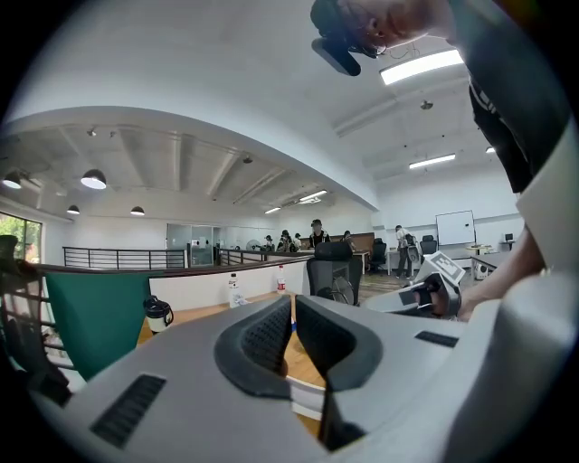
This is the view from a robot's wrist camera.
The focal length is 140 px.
<question>which of pixel <185, 288> and pixel <313, 196> does the camera see from farther away</question>
<answer>pixel <313, 196></answer>
<question>Tell me the distance from the camera to pixel <280, 220>. [m] Roughly is fine.</question>
<answer>about 5.3 m</answer>
<question>I want to know how far pixel <213, 292> is from the camera. [m] Roughly is fine.</question>
<answer>about 0.8 m</answer>
<question>What's the distance to pixel <272, 135> from the camera position, in m? Roughly is fine.</question>
<answer>about 1.3 m</answer>
<question>Report the depth value at pixel <383, 193>. [m] Roughly is fine.</question>
<answer>about 3.8 m</answer>
<question>Does the gap between the lens and pixel <225, 293> exceed 1.2 m? Write 1 for yes and 0 for no.</question>
<answer>0</answer>
